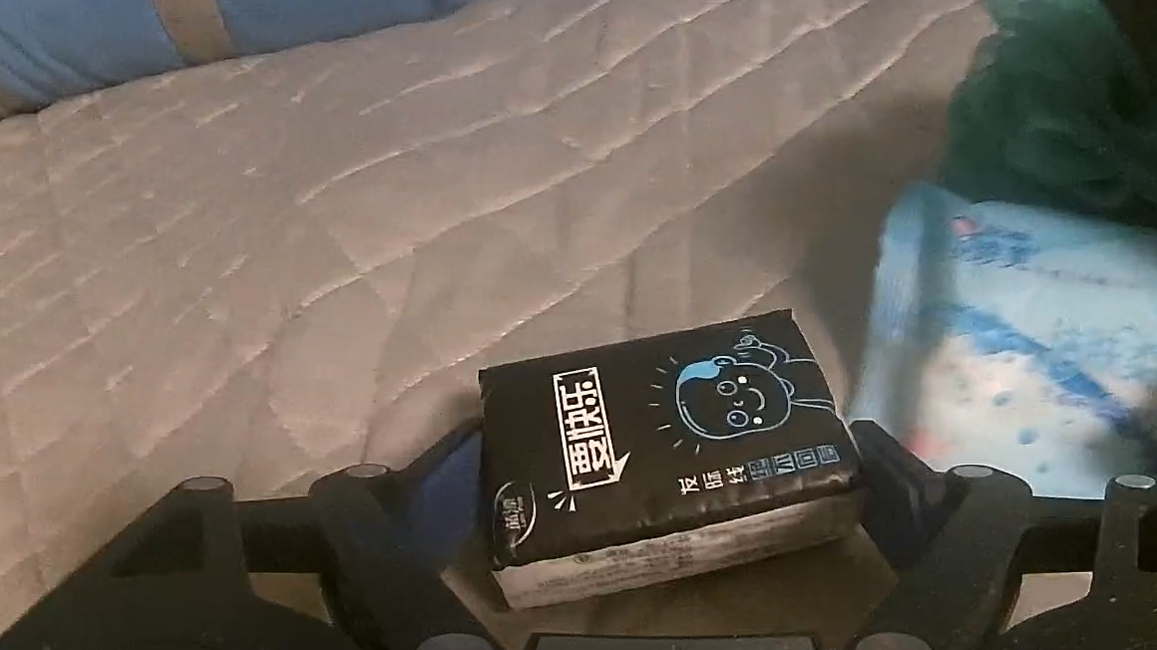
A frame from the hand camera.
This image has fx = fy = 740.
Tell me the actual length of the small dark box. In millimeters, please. ~60 millimetres
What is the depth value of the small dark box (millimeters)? ~118 millimetres
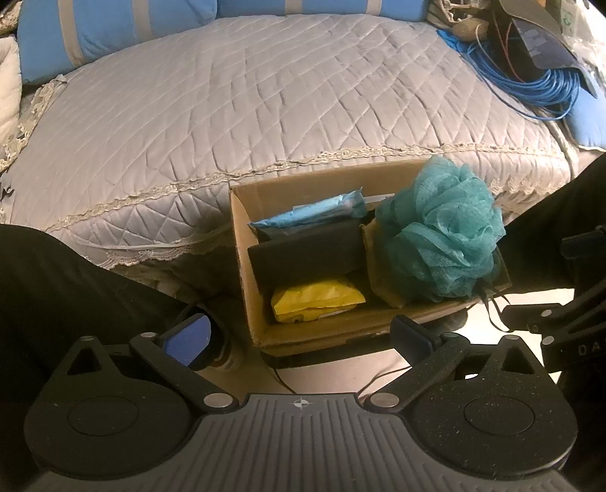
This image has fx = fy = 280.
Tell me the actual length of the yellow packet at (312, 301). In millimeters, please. ~82 millimetres
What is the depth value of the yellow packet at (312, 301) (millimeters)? ~253 millimetres
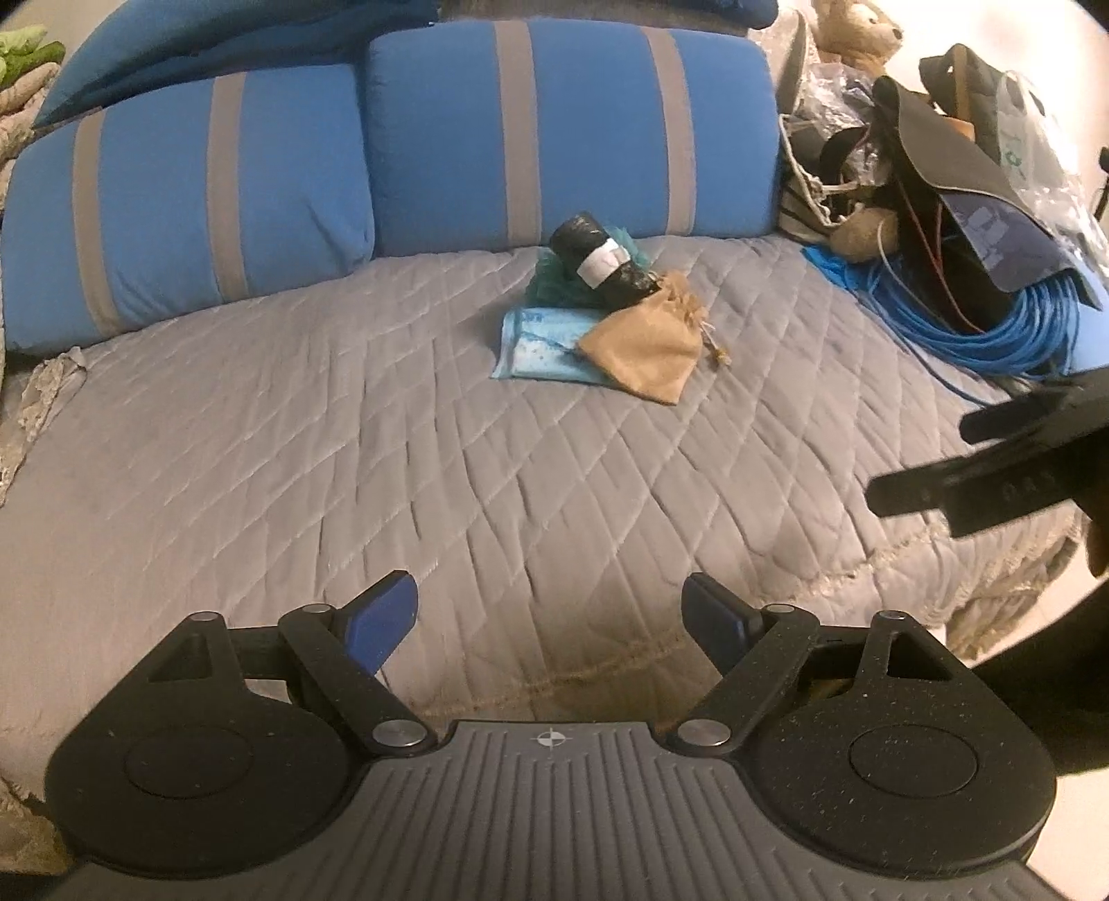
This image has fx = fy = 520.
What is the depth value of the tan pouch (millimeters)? ~403 millimetres
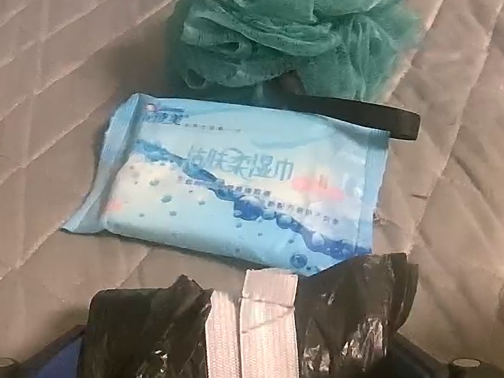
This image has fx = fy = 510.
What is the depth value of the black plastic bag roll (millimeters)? ~116 millimetres
